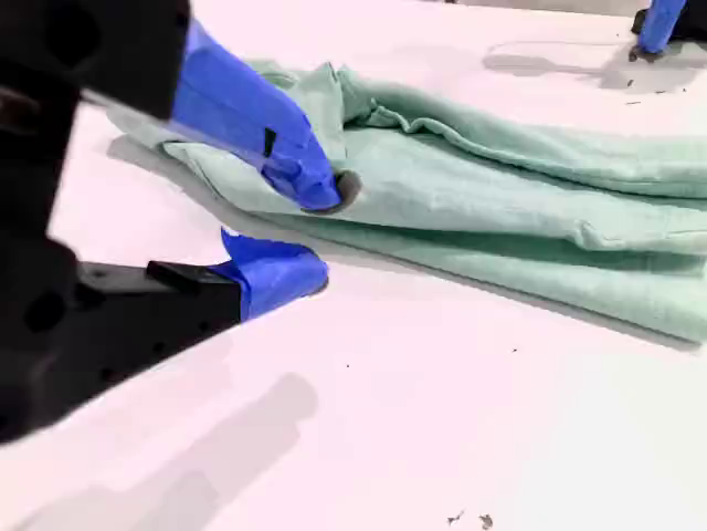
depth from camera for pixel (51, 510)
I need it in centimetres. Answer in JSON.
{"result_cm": 11.9}
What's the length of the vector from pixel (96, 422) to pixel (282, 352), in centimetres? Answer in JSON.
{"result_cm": 5.3}
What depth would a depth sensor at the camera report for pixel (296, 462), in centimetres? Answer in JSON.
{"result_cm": 12.6}
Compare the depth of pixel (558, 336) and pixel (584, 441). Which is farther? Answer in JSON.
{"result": "pixel (558, 336)"}
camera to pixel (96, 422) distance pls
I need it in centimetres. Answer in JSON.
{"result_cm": 13.6}
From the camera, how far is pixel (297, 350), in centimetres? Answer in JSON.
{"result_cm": 15.3}
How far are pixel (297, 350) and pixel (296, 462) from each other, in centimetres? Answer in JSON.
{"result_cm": 3.8}
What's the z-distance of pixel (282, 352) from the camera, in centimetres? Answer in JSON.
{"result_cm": 15.3}
